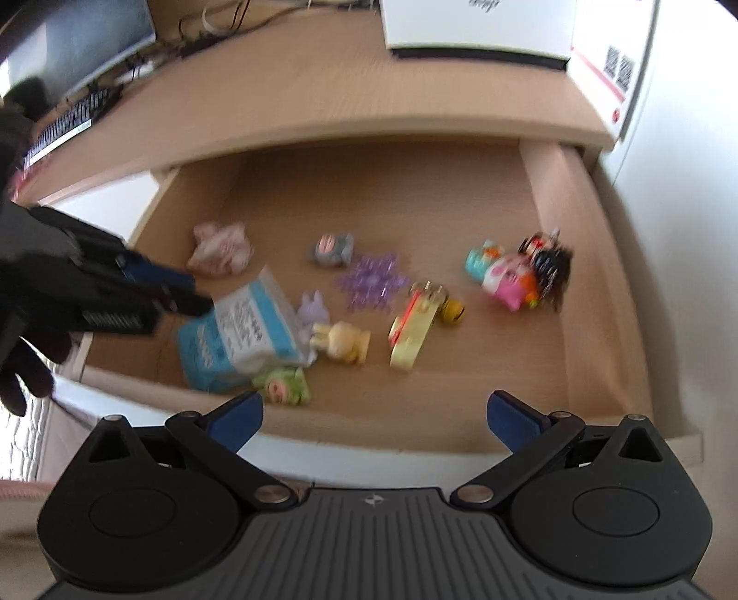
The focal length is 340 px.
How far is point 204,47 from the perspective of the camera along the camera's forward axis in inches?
21.86

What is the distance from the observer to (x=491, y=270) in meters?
0.295

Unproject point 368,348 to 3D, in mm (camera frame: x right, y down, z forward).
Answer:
(-8, 26, 293)

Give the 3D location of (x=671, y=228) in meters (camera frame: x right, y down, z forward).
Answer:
(0.218, -0.066, 0.190)

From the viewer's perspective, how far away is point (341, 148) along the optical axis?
1.437ft

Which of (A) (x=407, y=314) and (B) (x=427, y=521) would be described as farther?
(A) (x=407, y=314)

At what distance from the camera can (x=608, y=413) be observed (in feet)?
0.632

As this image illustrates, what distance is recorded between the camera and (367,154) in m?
0.425

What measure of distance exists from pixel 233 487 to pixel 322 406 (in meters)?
0.217

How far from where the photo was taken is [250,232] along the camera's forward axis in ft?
1.233

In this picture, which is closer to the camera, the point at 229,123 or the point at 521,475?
the point at 521,475

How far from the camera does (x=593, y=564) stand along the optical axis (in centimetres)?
3.6

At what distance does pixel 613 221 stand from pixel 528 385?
0.181 meters

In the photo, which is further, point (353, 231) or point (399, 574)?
point (353, 231)

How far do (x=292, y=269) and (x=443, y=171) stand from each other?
0.700 ft

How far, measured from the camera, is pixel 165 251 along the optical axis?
31.0 centimetres

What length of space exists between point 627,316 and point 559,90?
0.255 meters

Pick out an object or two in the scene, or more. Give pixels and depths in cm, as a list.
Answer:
- worktop (369, 87): 30.1 cm
- lilac bunny (316, 314): 30.2 cm
- yellow bunny (343, 341): 28.0 cm
- yellow keychain toy (412, 333): 27.2 cm
